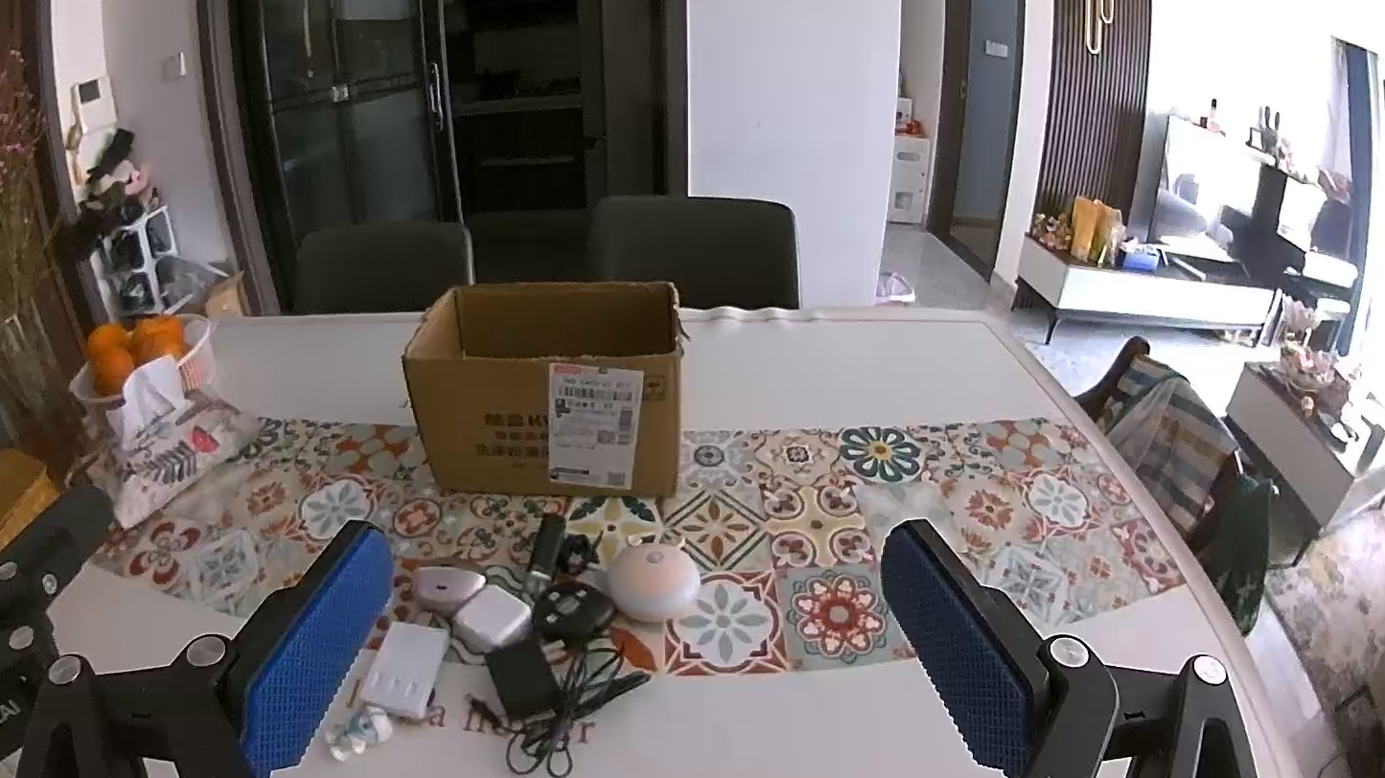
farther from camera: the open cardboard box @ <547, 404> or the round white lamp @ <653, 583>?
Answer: open cardboard box
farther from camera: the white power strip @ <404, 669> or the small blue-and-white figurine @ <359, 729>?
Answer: white power strip
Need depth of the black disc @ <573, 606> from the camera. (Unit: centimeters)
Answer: 40.2
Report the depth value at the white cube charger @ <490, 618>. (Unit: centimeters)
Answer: 39.0
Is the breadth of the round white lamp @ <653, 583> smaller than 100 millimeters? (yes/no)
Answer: yes
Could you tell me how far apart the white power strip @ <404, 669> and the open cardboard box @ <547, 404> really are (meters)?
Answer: 0.242
